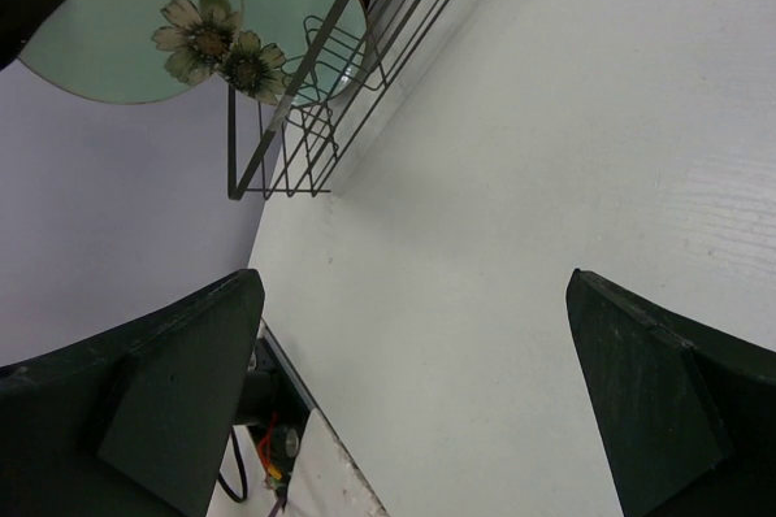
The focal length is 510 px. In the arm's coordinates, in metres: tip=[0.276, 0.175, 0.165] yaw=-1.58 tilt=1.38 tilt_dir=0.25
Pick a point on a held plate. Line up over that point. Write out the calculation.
Held plate: pixel (104, 14)
Where the gripper would land: (696, 329)
Error right in the image ≈ -0.318 m
Error up in the image ≈ 0.289 m
Image right, in the arm's axes = (cos(yaw), sin(yaw)) = (cos(-1.58), sin(-1.58)) = (-0.009, -1.000)
Image up, in the arm's axes = (-sin(yaw), cos(yaw)) = (1.000, -0.009)
Move = error right × image right + error up × image up = -0.318 × (-0.009, -1.000) + 0.289 × (1.000, -0.009) = (0.292, 0.315) m
Goal = tip + move = (0.276, 0.175) + (0.292, 0.315) = (0.568, 0.490) m
Distance to move = √(0.292² + 0.315²) = 0.430 m
Lined up already (within 0.02 m)? 0.430 ≥ 0.02, so no
